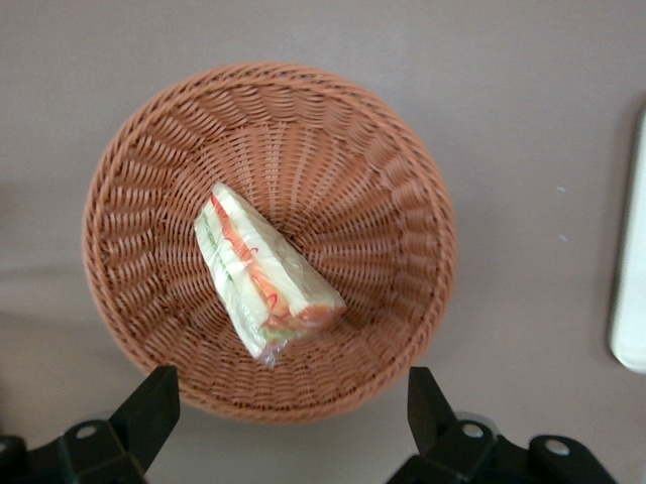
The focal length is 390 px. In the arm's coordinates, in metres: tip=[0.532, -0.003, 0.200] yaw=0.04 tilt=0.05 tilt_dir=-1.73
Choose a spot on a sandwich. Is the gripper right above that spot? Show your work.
Sandwich: pixel (264, 272)
Going straight down, the gripper lands at: (306, 304)
Offset right in the image ≈ -0.027 m
Offset up in the image ≈ 0.015 m
Image right, in the arm's axes = (cos(yaw), sin(yaw)) = (cos(0.04), sin(0.04)) = (0.999, 0.040)
Image up, in the arm's axes = (-sin(yaw), cos(yaw)) = (-0.040, 0.999)
Move = offset right × image right + offset up × image up = -0.027 × (0.999, 0.040) + 0.015 × (-0.040, 0.999) = (-0.028, 0.014) m
Goal = tip + move = (0.532, -0.003) + (-0.028, 0.014) = (0.504, 0.011) m
Distance to move = √((-0.028)² + 0.014²) = 0.031 m
Lined up (within 0.02 m)? 0.031 ≥ 0.02, so no
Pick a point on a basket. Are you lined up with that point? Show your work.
Basket: pixel (373, 202)
Going straight down, the gripper lands at: (306, 304)
Offset right in the image ≈ 0.054 m
Offset up in the image ≈ 0.051 m
Image right, in the arm's axes = (cos(yaw), sin(yaw)) = (cos(0.04), sin(0.04)) = (0.999, 0.040)
Image up, in the arm's axes = (-sin(yaw), cos(yaw)) = (-0.040, 0.999)
Move = offset right × image right + offset up × image up = 0.054 × (0.999, 0.040) + 0.051 × (-0.040, 0.999) = (0.052, 0.053) m
Goal = tip + move = (0.532, -0.003) + (0.052, 0.053) = (0.584, 0.050) m
Distance to move = √(0.052² + 0.053²) = 0.074 m
Lined up (within 0.02 m)? 0.074 ≥ 0.02, so no
